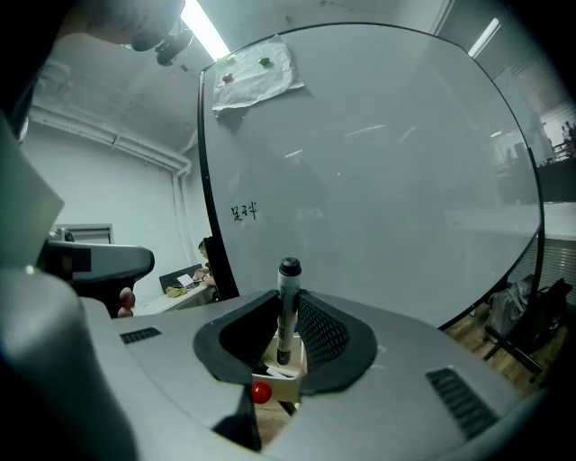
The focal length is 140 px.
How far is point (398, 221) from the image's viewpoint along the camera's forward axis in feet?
0.566

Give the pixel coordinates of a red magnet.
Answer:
(262, 393)

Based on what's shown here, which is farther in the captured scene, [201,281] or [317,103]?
[201,281]

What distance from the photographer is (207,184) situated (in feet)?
0.762

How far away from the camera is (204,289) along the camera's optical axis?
144.8 cm

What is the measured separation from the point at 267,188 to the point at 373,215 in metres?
0.165

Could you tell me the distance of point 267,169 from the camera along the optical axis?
0.678ft

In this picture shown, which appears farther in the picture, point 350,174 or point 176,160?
point 176,160

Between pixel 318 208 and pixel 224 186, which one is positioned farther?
pixel 224 186

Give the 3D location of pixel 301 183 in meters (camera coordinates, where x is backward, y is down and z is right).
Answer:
(-0.198, -0.067, 0.021)

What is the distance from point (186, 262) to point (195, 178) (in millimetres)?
1461

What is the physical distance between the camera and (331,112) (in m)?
0.180

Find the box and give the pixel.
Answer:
(285,384)

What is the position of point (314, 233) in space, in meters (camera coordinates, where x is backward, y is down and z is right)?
(-0.198, 0.009, 0.039)

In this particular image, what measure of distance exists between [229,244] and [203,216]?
2.260m

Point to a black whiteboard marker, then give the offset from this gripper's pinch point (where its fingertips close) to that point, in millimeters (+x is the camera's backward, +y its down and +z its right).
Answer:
(288, 307), offset (6, 11, 7)

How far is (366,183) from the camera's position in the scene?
0.179 meters

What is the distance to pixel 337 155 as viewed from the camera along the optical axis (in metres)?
0.184

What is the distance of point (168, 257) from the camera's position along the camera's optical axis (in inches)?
62.82

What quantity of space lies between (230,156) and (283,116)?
0.116 metres
